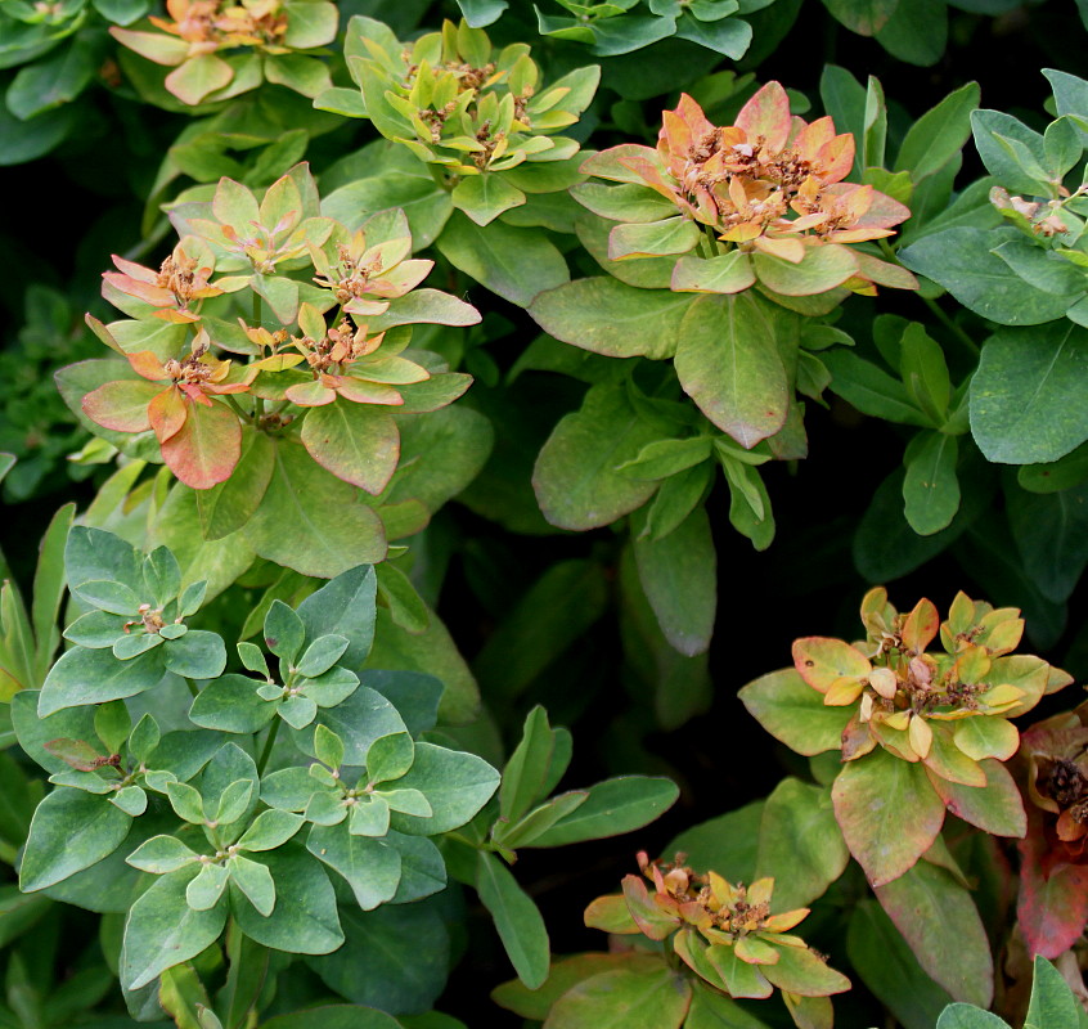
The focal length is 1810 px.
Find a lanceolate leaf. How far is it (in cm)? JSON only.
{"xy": [612, 318], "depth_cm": 38.5}
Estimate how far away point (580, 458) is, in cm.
40.1
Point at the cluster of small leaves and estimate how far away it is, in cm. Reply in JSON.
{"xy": [220, 781], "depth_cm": 35.1}
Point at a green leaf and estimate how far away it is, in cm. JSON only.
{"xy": [981, 275], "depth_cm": 38.0}
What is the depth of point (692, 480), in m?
0.406
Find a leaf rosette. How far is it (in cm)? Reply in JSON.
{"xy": [746, 203], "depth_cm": 36.3}
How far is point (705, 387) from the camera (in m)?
0.372
